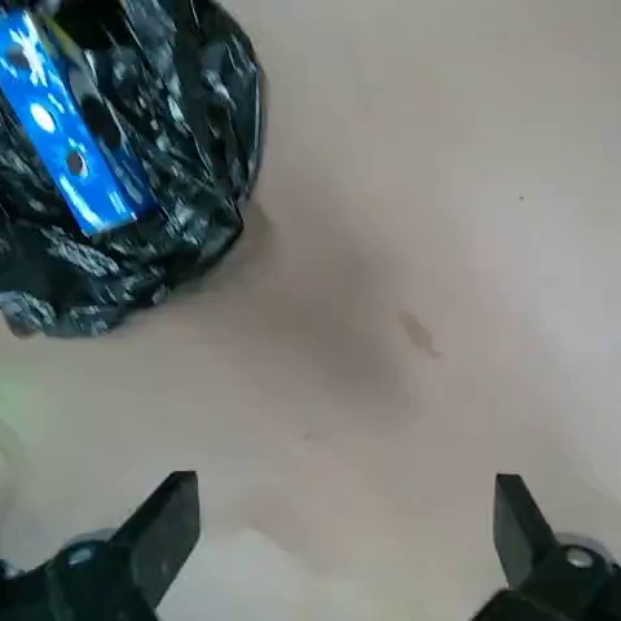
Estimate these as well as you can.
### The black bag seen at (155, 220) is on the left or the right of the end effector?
Should be left.

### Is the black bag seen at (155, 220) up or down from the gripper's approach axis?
Move up.

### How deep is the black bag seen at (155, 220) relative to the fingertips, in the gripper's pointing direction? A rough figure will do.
Approx. 0.37 metres.

